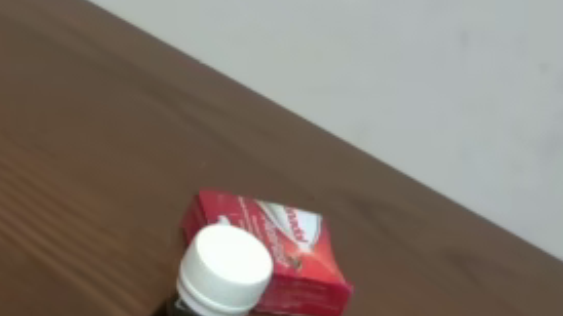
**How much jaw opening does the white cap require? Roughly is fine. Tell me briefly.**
Best guess: 0.03 meters.

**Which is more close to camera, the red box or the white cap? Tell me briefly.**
the white cap

